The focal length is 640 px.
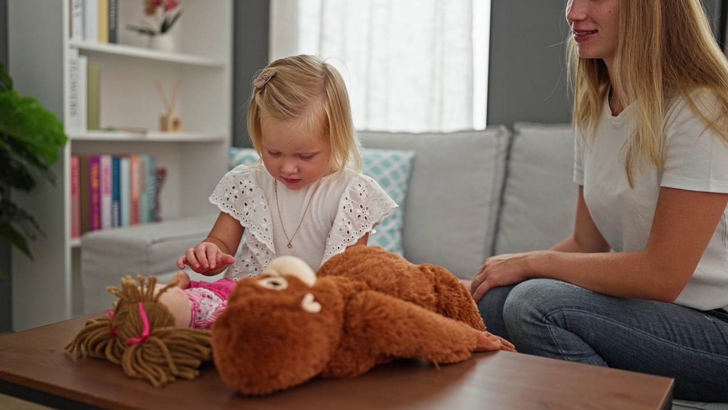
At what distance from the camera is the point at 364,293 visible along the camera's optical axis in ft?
2.69

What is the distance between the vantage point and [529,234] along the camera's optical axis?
2130mm

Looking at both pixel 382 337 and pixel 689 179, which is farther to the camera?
pixel 689 179

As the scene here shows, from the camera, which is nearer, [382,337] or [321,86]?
[382,337]

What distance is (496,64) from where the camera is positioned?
2590 millimetres

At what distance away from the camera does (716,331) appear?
117 centimetres

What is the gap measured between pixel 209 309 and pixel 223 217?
1.51 feet

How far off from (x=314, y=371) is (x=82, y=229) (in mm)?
2098

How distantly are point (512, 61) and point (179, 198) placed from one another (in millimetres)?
1814

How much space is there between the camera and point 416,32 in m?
2.75

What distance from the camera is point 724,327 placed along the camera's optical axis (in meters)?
1.18

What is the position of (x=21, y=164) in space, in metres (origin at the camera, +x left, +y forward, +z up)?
(1.23, 2.30, 0.15)

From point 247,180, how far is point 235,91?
190 cm

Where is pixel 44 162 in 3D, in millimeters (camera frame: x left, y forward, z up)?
(1147, 2298, 151)

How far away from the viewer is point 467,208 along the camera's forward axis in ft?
7.31

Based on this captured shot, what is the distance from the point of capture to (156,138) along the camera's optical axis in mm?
2838

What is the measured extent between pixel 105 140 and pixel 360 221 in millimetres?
2026

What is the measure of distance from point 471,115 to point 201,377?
2060 mm

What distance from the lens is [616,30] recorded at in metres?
1.25

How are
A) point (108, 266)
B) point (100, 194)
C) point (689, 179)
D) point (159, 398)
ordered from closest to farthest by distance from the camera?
point (159, 398) < point (689, 179) < point (108, 266) < point (100, 194)

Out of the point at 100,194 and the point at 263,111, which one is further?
the point at 100,194

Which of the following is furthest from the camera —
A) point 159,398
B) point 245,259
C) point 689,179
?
point 245,259

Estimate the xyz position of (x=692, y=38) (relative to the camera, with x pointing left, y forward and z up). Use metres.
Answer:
(-0.60, 1.18, 0.31)
